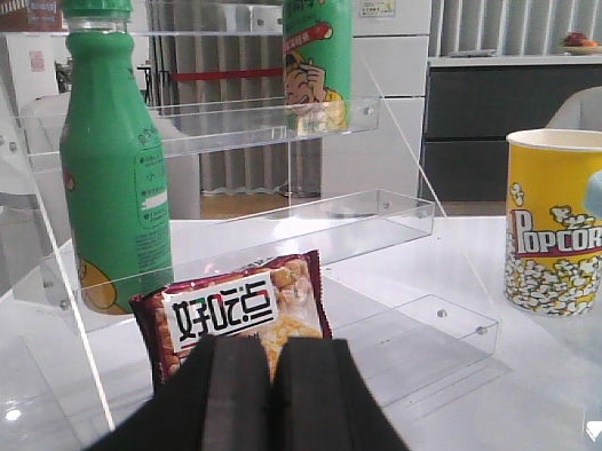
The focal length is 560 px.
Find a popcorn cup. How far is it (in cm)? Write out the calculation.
Location: (556, 248)
Edges: (563, 314), (574, 130)
Apparent size = √((574 − 563)² + (314 − 130)²) = 184 px
Actual size ≈ 19.6 cm
Depth = focal length × actual size / apparent size = 560 × 19.6 / 184 = 59.7 cm
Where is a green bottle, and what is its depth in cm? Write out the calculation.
Location: (115, 171)
Edges: (62, 160), (162, 148)
Apparent size = √((162 − 62)² + (160 − 148)²) = 101 px
Actual size ≈ 6.3 cm
Depth = focal length × actual size / apparent size = 560 × 6.3 / 101 = 34.9 cm
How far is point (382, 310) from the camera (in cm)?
61.1
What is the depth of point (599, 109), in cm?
159.5
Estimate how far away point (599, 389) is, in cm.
46.2
